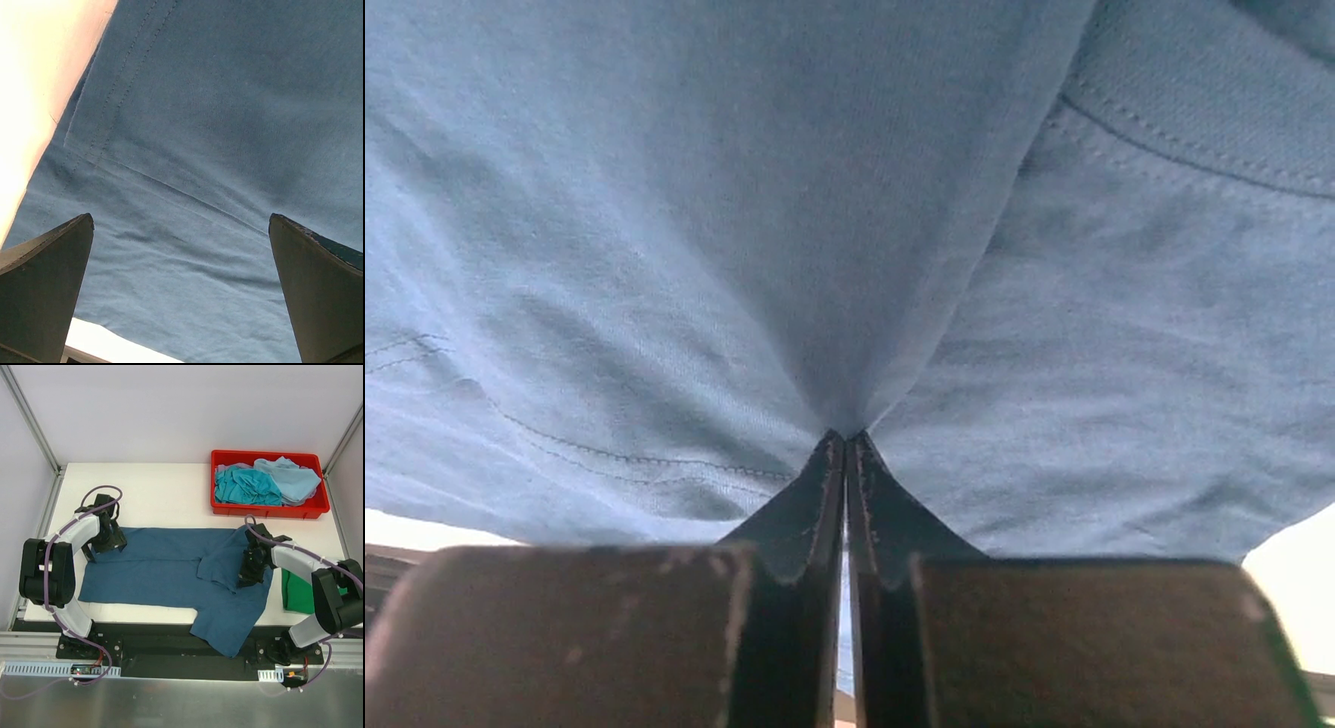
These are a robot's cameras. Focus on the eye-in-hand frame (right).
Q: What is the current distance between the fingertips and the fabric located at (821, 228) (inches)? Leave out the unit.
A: 2.5
